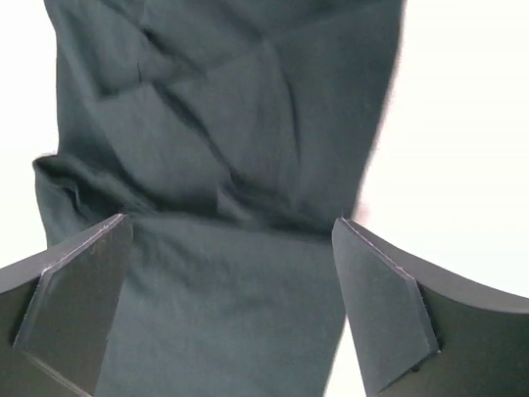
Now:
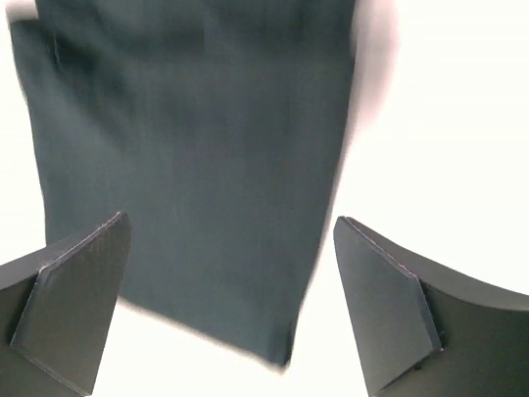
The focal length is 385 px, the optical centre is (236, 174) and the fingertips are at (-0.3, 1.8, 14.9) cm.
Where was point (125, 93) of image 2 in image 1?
[141, 238]
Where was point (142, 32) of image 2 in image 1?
[160, 191]
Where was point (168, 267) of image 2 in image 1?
[173, 390]
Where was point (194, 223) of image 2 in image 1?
[202, 360]
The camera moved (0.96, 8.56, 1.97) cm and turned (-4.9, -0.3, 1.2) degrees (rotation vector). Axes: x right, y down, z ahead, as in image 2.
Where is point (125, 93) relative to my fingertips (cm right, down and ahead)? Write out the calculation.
Match in image 1: (141, 238)
Lens distortion: small
Without the rotation = (141, 238) rotated by (4.9, 0.3, -1.2) degrees = (145, 206)
Shift in y = 206 - 93 = 113 px
Pixels from centre = 206 - 174 = 32 px
Depth = (focal length × move down - pixels from centre × move ahead) / shift = (385 × 8.56 - 32 × 1.97) / 113 = (3295.6 - 63.04) / 113 = 3232.56 / 113 = 28.6 cm
Right of the camera = (x - centre x) × depth / focal length = (125 - 236) × 28.6 / 385 = -8.2 cm
Down from the camera = (y - centre y) × depth / focal length = (93 - 174) × 28.6 / 385 = -6.0 cm
From the fingertips = (right, down, depth) - fingertips = (-8.2, -6.0, 28.6) - (-0.3, 1.8, 14.9) = (-7.9, -7.8, 13.7) cm
Between the fingers? no
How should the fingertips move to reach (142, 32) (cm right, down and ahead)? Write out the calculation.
Match in image 1: (160, 191)
Lens distortion: small
Without the rotation = (160, 191) rotated by (4.9, 0.3, -1.2) degrees = (162, 160)
Shift in y = 160 - 32 = 128 px
Pixels from centre = 160 - 174 = -14 px
Depth = (focal length × move down - pixels from centre × move ahead) / shift = (385 × 8.56 - (-14) × 1.97) / 128 = (3295.6 - (-27.58)) / 128 = 3323.18 / 128 = 26.0 cm
Right of the camera = (x - centre x) × depth / focal length = (142 - 236) × 26.0 / 385 = -6.3 cm
Down from the camera = (y - centre y) × depth / focal length = (32 - 174) × 26.0 / 385 = -9.6 cm
From the fingertips = (right, down, depth) - fingertips = (-6.3, -9.6, 26.0) - (-0.3, 1.8, 14.9) = (-6.0, -11.4, 11.1) cm
Between the fingers? no
